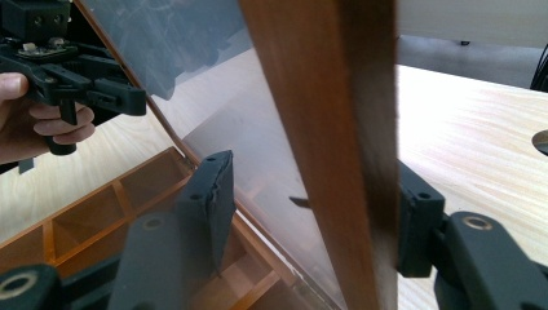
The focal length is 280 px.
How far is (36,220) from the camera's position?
1.123 feet

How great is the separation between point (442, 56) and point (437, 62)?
0.279 feet

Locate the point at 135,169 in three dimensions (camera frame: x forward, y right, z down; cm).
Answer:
(28.6, -14.1, 1.6)

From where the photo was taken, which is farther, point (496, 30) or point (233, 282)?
point (496, 30)

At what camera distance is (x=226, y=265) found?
0.776 ft

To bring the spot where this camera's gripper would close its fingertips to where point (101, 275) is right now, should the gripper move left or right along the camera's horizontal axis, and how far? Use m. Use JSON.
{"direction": "left", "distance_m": 0.047}

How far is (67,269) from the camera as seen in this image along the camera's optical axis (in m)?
0.213

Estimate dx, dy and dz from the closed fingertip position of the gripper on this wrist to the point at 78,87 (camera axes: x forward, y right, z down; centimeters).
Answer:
(10.1, -15.8, -5.8)

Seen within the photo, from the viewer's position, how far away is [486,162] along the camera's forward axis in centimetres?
26.0

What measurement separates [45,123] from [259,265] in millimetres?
246

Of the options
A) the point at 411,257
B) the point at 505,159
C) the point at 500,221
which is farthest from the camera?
the point at 505,159

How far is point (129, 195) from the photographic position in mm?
276

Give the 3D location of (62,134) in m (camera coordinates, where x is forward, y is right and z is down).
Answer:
(0.285, -0.216, -0.020)

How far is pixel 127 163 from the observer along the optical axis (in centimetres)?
39.5

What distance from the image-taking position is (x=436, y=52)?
1.791m

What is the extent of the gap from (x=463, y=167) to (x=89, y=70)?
0.364 m

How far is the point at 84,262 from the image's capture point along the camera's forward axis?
8.65 inches

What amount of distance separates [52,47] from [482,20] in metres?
1.802

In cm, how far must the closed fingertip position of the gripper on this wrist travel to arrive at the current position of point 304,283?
8.8

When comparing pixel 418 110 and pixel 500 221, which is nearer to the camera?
pixel 500 221

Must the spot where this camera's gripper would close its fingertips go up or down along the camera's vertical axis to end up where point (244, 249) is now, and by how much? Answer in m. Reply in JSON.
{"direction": "down", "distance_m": 0.075}

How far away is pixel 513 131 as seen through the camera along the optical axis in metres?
0.282

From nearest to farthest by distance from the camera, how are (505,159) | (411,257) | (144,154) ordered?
(411,257)
(505,159)
(144,154)

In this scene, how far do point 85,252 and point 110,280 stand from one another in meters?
0.198

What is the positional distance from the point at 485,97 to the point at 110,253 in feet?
1.399

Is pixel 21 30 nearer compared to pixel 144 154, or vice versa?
pixel 21 30

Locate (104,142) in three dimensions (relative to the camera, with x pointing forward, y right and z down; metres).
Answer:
(0.459, -0.278, -0.020)
